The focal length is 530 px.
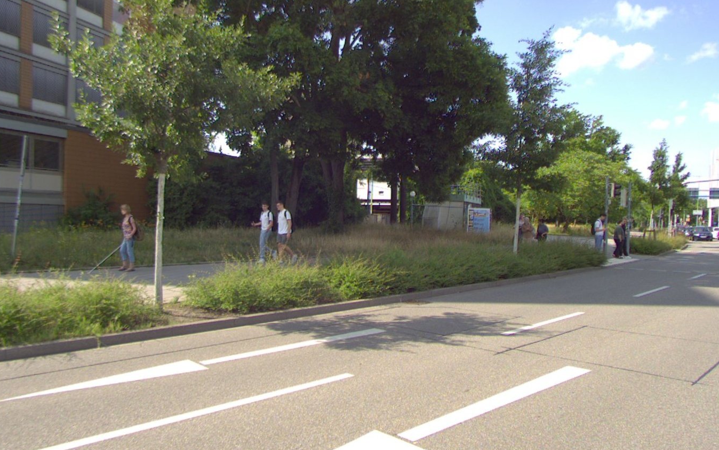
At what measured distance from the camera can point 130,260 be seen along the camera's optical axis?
41.2 ft

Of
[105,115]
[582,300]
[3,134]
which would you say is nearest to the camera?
[105,115]

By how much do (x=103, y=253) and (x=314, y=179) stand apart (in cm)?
1787

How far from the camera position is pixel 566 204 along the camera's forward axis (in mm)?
59172

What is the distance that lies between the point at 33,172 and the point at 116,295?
18.0 meters

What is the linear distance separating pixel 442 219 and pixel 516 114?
58.7 ft

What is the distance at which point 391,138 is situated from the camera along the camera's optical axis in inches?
834

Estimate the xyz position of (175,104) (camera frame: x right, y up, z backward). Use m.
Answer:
(-2.65, 1.67, -7.48)

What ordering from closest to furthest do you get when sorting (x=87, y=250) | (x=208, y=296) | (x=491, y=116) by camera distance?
1. (x=208, y=296)
2. (x=87, y=250)
3. (x=491, y=116)

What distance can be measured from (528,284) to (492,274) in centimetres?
103

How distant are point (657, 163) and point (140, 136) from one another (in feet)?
101

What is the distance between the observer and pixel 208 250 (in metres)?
16.3

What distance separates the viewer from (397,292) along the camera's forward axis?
11034 mm

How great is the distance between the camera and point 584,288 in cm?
1287

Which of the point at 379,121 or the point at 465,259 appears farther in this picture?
the point at 379,121

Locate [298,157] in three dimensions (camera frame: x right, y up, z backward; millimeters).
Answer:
(-2473, 2633, -21265)

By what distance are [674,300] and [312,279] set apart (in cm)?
740

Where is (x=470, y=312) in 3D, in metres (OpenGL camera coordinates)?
(1.92, -1.46, -9.29)

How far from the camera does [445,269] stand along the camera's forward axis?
40.6ft

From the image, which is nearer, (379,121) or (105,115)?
(105,115)

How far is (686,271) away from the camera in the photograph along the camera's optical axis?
1782 centimetres

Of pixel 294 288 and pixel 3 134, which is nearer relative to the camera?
pixel 294 288

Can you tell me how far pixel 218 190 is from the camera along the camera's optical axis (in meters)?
31.0
